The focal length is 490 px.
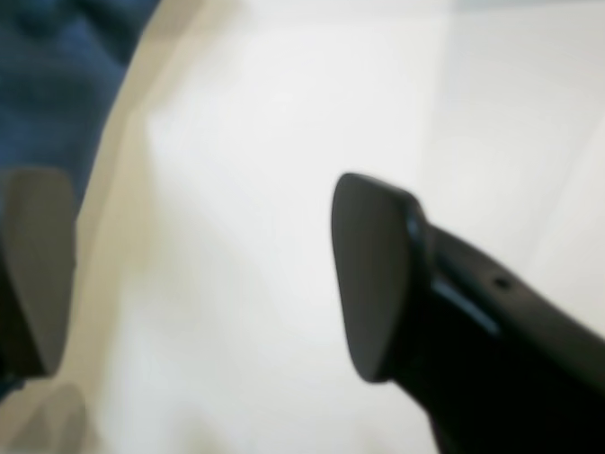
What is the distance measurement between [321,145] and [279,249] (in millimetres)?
56

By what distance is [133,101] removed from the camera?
20.4 centimetres

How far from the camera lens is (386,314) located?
87mm

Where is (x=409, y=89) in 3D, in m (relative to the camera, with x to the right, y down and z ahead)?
(0.053, -0.071, 0.275)

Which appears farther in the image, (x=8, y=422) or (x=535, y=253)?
(x=535, y=253)

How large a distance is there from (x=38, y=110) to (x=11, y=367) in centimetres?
12.6

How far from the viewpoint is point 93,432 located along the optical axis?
179 mm

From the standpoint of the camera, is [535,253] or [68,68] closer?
[68,68]

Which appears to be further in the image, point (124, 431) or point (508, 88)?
point (508, 88)

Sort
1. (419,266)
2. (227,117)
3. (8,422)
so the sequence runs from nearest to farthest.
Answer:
(419,266) < (8,422) < (227,117)

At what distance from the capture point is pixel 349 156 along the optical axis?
25.2 centimetres

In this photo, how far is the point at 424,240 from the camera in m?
0.082

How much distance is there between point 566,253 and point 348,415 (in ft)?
0.536

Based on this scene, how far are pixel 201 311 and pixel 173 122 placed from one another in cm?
8.4

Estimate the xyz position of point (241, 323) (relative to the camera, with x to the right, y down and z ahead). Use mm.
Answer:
(-27, 42, 215)

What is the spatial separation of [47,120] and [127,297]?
0.076 metres

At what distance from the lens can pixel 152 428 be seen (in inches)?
7.49

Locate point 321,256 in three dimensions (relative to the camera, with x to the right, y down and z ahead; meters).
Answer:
(0.008, 0.014, 0.239)

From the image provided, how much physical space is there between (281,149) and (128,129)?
2.84 inches

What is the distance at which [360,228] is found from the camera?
97 mm

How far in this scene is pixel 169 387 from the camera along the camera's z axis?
19.6 centimetres

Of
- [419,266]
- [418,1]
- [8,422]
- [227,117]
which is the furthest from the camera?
[418,1]

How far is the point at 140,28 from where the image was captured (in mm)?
200
